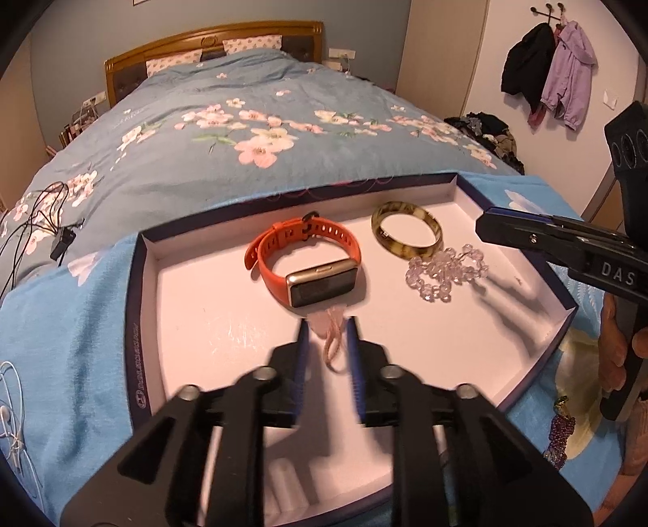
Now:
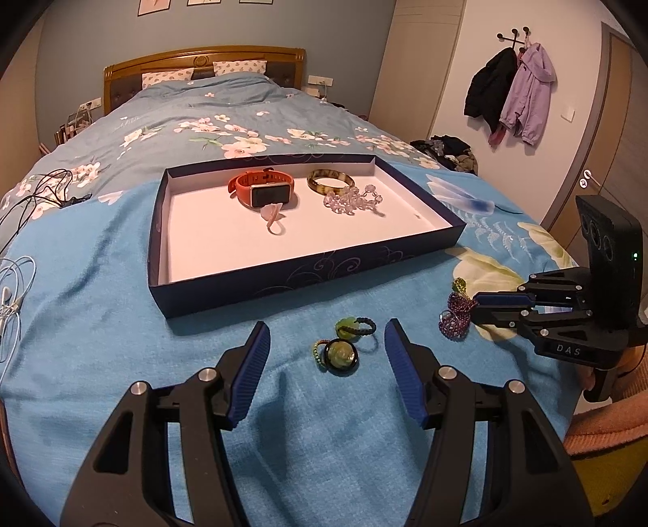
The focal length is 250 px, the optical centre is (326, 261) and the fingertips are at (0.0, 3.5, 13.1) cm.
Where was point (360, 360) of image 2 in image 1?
out of view
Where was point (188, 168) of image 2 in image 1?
[176, 224]
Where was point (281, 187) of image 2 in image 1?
[344, 273]
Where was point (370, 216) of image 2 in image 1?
[469, 295]
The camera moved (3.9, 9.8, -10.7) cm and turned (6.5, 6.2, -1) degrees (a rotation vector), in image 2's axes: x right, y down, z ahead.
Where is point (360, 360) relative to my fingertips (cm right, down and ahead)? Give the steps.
Same point in image 1: out of view, so can't triangulate
Depth ≈ 14.8 cm
Right of the camera ≈ 2.1 cm
Down from the camera ≈ 6.2 cm
From the fingertips = (right, down, depth) − fingertips = (2.1, 6.2, 14.8) − (0.0, 3.5, 13.1) = (2.1, 2.7, 1.7) cm
Between the fingers? no
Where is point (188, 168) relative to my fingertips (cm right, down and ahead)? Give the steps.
Same point in image 1: (176, 224)
Lens distortion: too large to triangulate
Depth ≈ 24.3 cm
Right of the camera ≈ -16.1 cm
Down from the camera ≈ -10.8 cm
From the fingertips = (right, down, depth) − fingertips = (-16.1, -10.8, 24.3) − (0.0, 3.5, 13.1) = (-16.1, -14.3, 11.2) cm
Between the fingers? no
